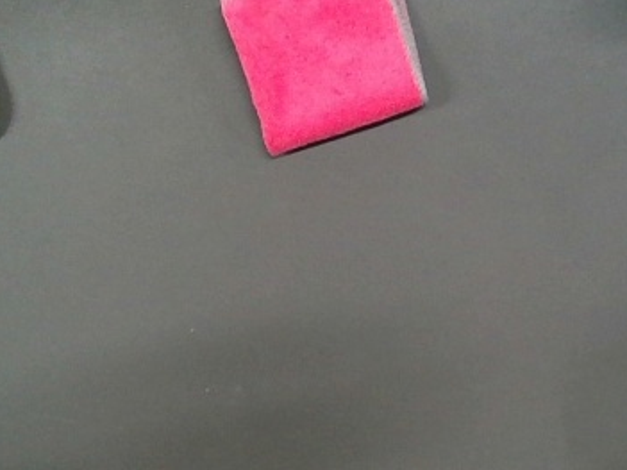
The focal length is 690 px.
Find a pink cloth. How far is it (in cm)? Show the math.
Location: (318, 24)
Endpoints: (243, 70), (406, 17)
Span in pixels = √((406 - 243)² + (70 - 17)²) = 171 px
True span ≈ 11.7 cm
Depth = focal length × true span / span in pixels = 690 × 11.7 / 171 = 47.2 cm
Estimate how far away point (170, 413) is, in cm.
57.7
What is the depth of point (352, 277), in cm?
53.8
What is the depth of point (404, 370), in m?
0.557
